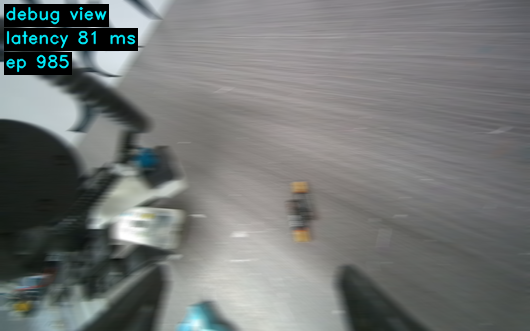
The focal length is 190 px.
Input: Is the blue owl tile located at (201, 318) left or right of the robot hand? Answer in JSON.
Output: {"estimate": "left"}
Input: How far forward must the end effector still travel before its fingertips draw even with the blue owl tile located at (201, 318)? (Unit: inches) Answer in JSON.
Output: {"estimate_in": 1.9}
